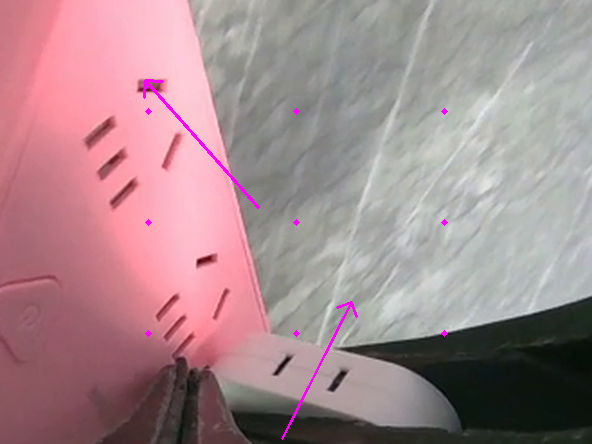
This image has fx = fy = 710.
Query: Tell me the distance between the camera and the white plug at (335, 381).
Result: ~5.5 in
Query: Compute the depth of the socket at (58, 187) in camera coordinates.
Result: ~4.3 in
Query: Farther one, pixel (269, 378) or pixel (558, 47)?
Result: Pixel (558, 47)
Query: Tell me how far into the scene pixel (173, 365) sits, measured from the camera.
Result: ~5.5 in
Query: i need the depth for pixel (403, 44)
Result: ~9.3 in
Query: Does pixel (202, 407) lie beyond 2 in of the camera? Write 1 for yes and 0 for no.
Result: 1
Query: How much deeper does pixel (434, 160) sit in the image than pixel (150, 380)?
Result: ~5.4 in
